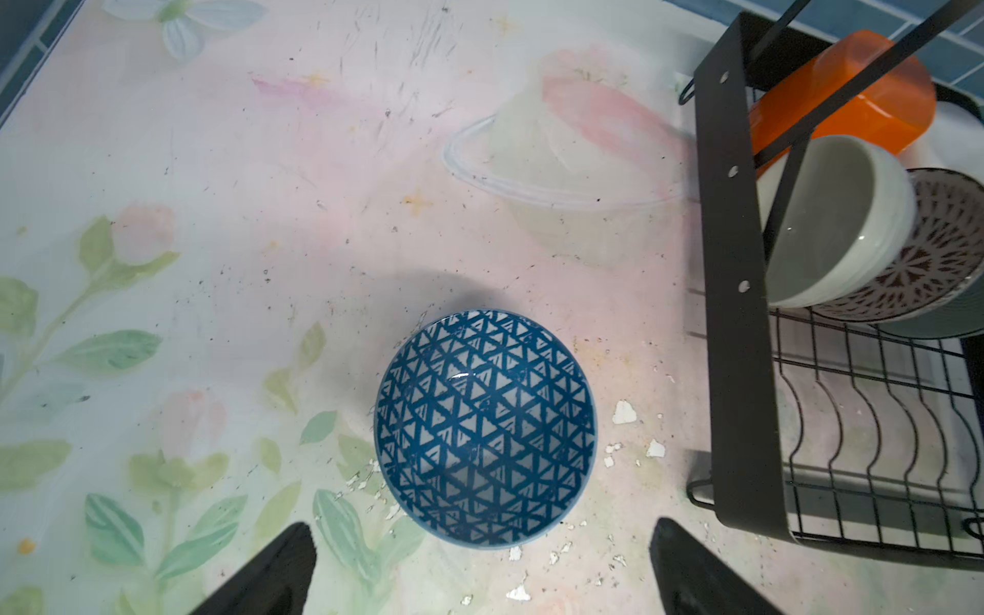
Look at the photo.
**Question:** In the end effector's frame, what displacement reaches the white bowl at column 848, row 221? (in cm)
**Answer:** To get to the white bowl at column 848, row 221: 23.1 cm right, 4.8 cm up and 15.9 cm forward.

**Question:** How far must the jaws travel forward to reach the level of the blue-and-white bowl at column 487, row 421? (in cm)
**Answer:** That'd be 11.5 cm.

**Question:** If I wanted my jaws lined up with the blue-and-white bowl at column 487, row 421, how far would I slide sideways? (in cm)
**Answer:** Should be 0.4 cm right.

